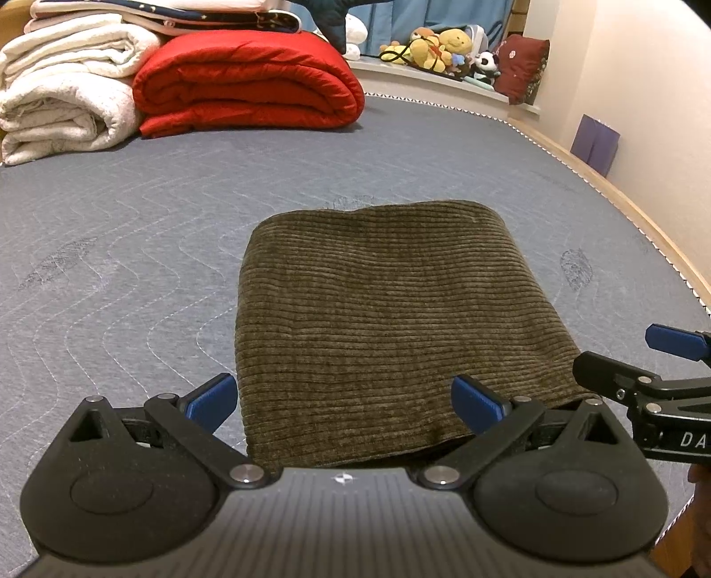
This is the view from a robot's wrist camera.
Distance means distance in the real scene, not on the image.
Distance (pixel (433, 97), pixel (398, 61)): 0.300m
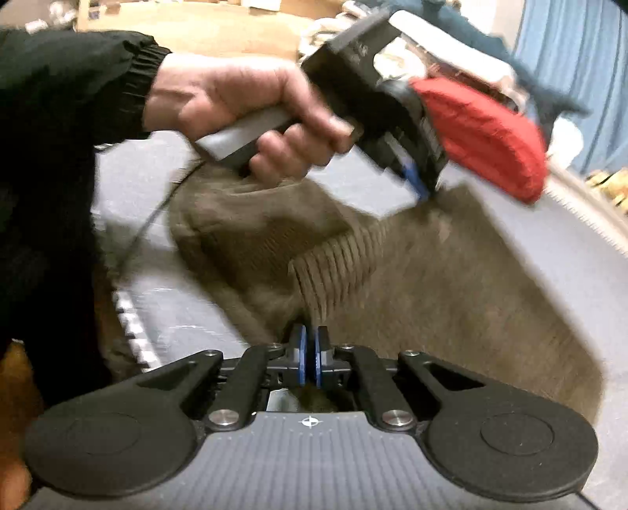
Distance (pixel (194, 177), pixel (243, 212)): 0.119m
